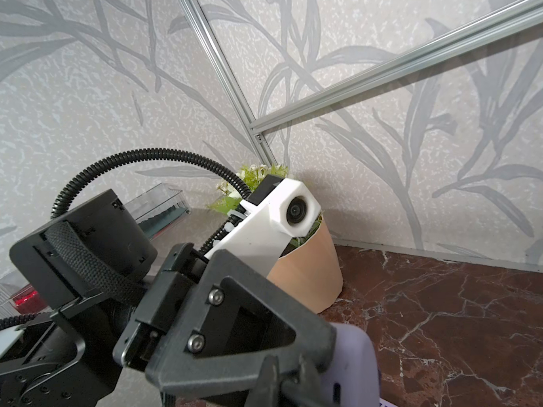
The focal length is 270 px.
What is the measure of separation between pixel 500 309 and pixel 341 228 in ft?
1.424

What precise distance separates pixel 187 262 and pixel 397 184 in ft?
1.804

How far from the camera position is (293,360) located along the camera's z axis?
97mm

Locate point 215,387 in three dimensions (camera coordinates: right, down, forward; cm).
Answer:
(-2.3, 7.1, 10.9)

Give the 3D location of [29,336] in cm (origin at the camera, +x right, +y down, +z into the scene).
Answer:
(-18.9, 9.8, 21.6)

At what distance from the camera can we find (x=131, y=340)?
4.99 inches

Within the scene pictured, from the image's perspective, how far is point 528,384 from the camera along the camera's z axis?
0.324 m

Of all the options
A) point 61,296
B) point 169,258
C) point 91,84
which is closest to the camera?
point 169,258

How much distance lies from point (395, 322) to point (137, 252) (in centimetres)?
48.2

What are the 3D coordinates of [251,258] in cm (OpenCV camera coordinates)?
(-1.4, 3.7, 19.2)

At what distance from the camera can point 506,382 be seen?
338mm

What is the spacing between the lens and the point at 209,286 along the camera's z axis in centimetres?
13.4

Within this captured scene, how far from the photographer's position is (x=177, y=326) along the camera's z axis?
0.128 m

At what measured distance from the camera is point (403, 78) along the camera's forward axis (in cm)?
46.5

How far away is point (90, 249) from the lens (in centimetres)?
17.5

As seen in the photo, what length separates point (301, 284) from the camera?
21.93 inches

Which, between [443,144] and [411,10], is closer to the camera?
[411,10]

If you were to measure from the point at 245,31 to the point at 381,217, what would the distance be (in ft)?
1.768

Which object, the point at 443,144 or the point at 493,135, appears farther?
the point at 443,144

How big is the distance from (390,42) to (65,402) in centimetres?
57.8

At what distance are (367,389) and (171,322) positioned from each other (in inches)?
3.69

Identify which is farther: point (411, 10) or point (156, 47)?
point (156, 47)

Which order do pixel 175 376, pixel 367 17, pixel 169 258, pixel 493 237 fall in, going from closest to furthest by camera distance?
pixel 175 376 < pixel 169 258 < pixel 367 17 < pixel 493 237
